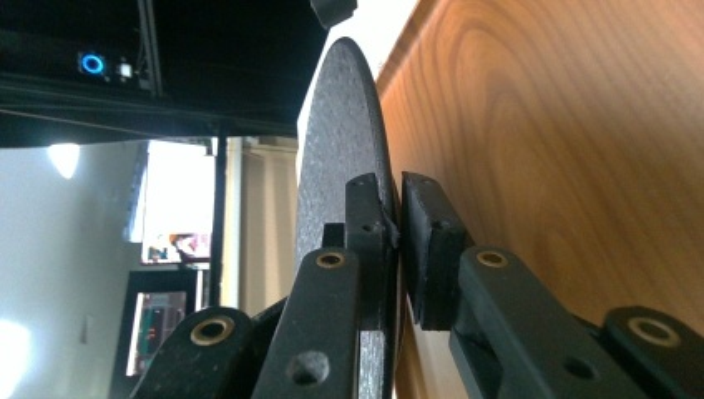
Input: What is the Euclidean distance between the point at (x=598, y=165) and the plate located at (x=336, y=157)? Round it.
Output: 11 centimetres
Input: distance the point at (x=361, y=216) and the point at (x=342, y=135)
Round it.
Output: 9 centimetres
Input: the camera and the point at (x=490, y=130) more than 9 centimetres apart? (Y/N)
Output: Y
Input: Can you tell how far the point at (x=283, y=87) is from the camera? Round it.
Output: 144 centimetres
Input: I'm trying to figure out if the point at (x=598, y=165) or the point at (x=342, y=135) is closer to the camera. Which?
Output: the point at (x=598, y=165)
